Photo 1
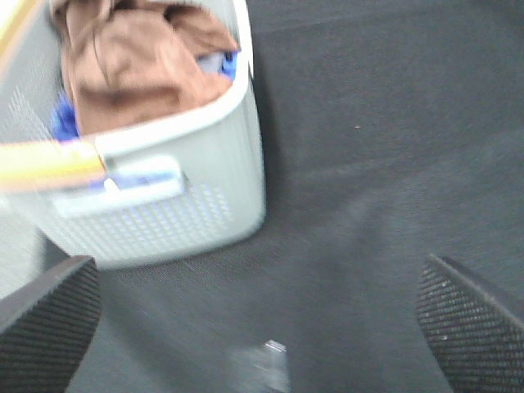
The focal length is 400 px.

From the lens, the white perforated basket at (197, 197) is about 37.2 centimetres away.
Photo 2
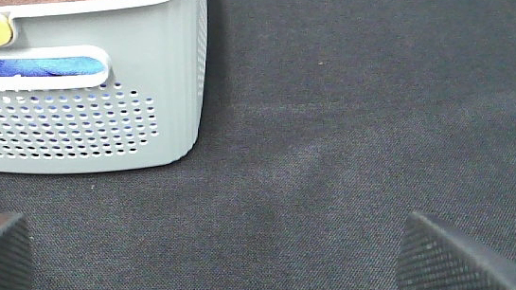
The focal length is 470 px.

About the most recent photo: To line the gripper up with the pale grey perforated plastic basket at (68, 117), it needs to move 11.1 centimetres left.
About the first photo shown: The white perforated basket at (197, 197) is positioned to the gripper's left.
